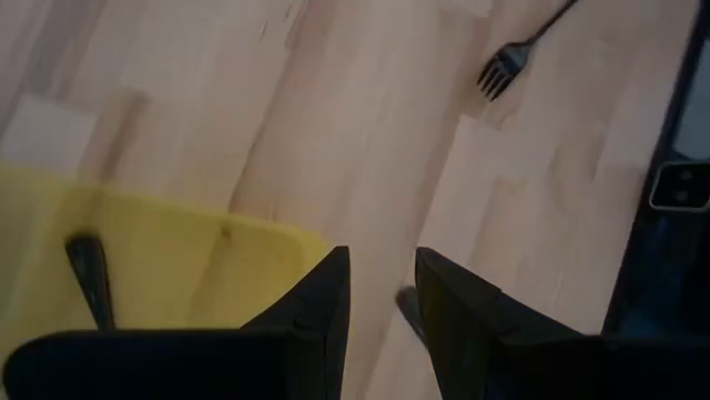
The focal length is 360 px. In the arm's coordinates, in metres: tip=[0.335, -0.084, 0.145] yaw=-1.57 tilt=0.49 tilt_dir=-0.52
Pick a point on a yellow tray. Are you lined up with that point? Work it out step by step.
Yellow tray: pixel (168, 250)
Where the gripper would land: (316, 244)
Offset right in the image ≈ -0.098 m
Offset up in the image ≈ -0.003 m
Image right, in the arm's axes = (cos(yaw), sin(yaw)) = (cos(-1.57), sin(-1.57)) = (0.001, -1.000)
Image up, in the arm's axes = (-sin(yaw), cos(yaw)) = (1.000, 0.001)
Move = offset right · image right + offset up · image up = -0.098 · (0.001, -1.000) + (-0.003) · (1.000, 0.001) = (-0.003, 0.098) m
Goal = tip + move = (0.335, -0.084) + (-0.003, 0.098) = (0.332, 0.014) m
Length of the move = √((-0.003)² + 0.098²) = 0.098 m
Lined up (within 0.02 m)? 0.098 ≥ 0.02, so no
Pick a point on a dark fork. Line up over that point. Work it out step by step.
Dark fork: pixel (90, 272)
Where the gripper would land: (316, 244)
Offset right in the image ≈ -0.142 m
Offset up in the image ≈ -0.016 m
Image right, in the arm's axes = (cos(yaw), sin(yaw)) = (cos(-1.57), sin(-1.57)) = (0.001, -1.000)
Image up, in the arm's axes = (-sin(yaw), cos(yaw)) = (1.000, 0.001)
Move = offset right · image right + offset up · image up = -0.142 · (0.001, -1.000) + (-0.016) · (1.000, 0.001) = (-0.016, 0.142) m
Goal = tip + move = (0.335, -0.084) + (-0.016, 0.142) = (0.319, 0.058) m
Length of the move = √((-0.016)² + 0.142²) = 0.143 m
Lined up before the move (within 0.02 m)? 0.143 ≥ 0.02, so no
